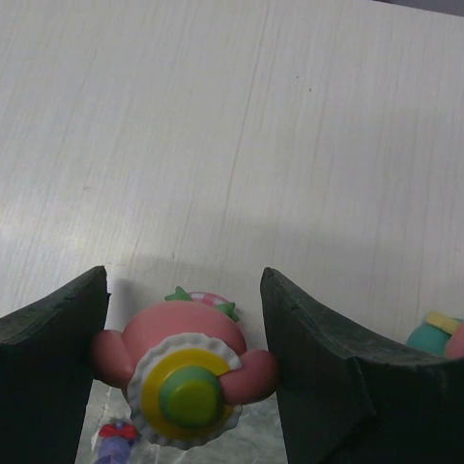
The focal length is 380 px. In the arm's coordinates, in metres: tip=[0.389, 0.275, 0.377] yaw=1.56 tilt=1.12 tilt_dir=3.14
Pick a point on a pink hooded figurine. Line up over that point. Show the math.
Pink hooded figurine: at (181, 362)
Going straight down, the gripper lands at: (186, 281)
Error right in the image: about 0.002 m
Error up in the image: about -0.028 m
Image right, in the arm's axes = (cos(yaw), sin(yaw)) = (cos(1.56), sin(1.56)) = (0.011, 1.000)
Image up, in the arm's axes = (-sin(yaw), cos(yaw)) = (-1.000, 0.011)
Move = error right * image right + error up * image up = 0.002 * (0.011, 1.000) + (-0.028) * (-1.000, 0.011) = (0.028, 0.002) m
Goal = tip + move = (0.389, 0.275) + (0.028, 0.002) = (0.417, 0.277) m
Length of the move = sqrt(0.028^2 + 0.002^2) = 0.028 m
Already lined up (within 0.02 m)? 0.028 >= 0.02, so no
